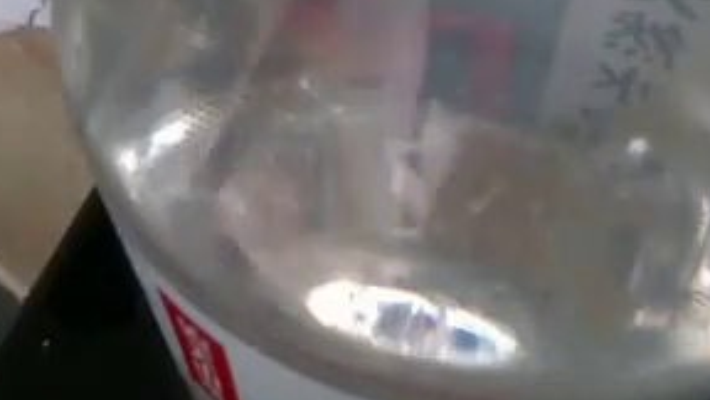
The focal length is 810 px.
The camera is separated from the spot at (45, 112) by 41 centimetres.
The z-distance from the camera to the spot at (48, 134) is 41 centimetres.
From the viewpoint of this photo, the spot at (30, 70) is 41 centimetres away.
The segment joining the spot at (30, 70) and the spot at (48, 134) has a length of 4 centimetres.
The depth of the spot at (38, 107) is 41 centimetres.
